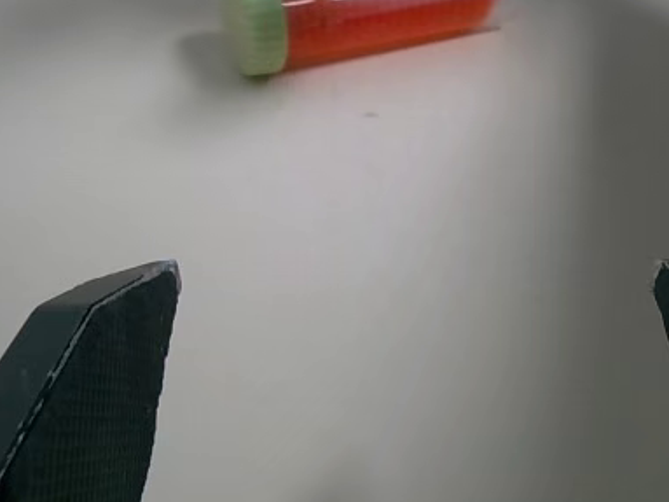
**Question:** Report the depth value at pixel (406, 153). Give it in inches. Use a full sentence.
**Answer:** Looking through the camera, pixel (406, 153) is about 8.5 inches away.

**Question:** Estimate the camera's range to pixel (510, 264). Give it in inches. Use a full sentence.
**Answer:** The estimated depth of pixel (510, 264) from the camera is 7.3 inches.

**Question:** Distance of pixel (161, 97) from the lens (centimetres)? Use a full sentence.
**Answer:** The depth of pixel (161, 97) is 22.2 centimetres.

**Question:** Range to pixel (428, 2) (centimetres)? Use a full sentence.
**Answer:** Relative to the camera, pixel (428, 2) sits at a depth of 24.7 centimetres.

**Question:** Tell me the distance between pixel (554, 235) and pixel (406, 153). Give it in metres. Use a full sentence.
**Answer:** Pixel (554, 235) and pixel (406, 153) sit about 0.052 metres from each other.

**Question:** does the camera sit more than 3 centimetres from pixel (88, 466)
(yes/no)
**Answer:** yes

